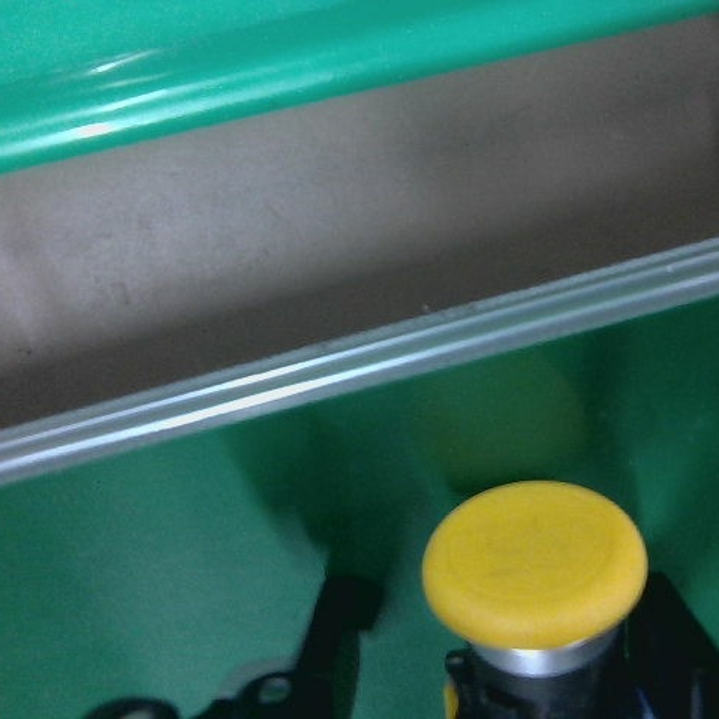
Q1. I'm wondering whether the yellow-capped button near 535,565 is less wide than 7.3 cm. True or false?
A1. true

Q2. Looking at this photo, what's the depth of the yellow-capped button near 535,565? [centimetres]
A2. 12.5

